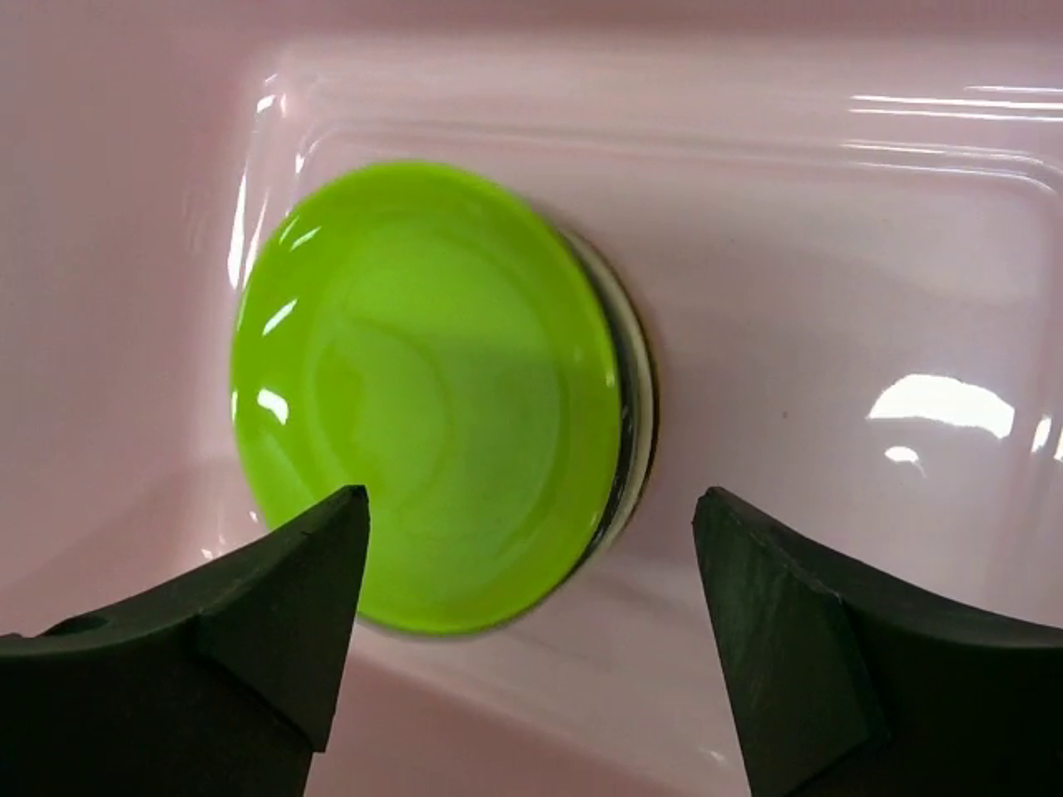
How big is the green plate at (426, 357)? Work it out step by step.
True size ≈ 15.0 cm
Opposite edges: (426, 163), (426, 631)
Size in the image = 631 - 163 = 468 px
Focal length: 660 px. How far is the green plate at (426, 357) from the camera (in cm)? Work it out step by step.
Depth = focal length * true size / size in the image = 660 * 15.0 / 468 = 21.2 cm
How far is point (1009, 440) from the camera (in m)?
0.201
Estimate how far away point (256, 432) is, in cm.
23.5
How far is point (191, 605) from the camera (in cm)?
8.2
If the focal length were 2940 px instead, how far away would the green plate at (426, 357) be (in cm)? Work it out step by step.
Depth = focal length * true size / size in the image = 2940 * 15.0 / 468 = 94.2 cm
